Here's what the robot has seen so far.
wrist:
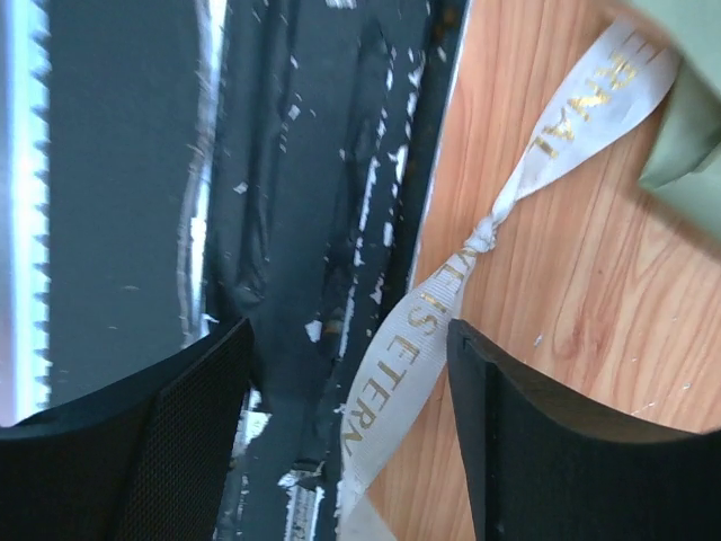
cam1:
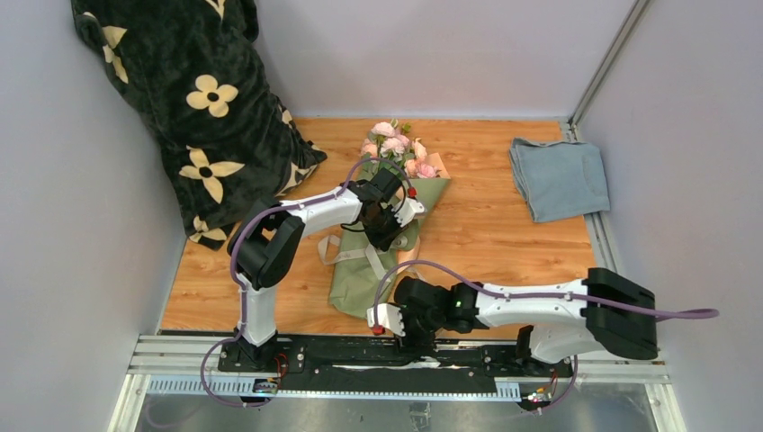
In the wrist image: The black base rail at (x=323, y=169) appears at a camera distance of 15.5 cm.
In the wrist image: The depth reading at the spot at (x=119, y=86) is 15.1 cm.
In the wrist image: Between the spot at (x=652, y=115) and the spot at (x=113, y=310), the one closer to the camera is the spot at (x=652, y=115).
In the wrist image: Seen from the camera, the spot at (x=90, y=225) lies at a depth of 16.3 cm.
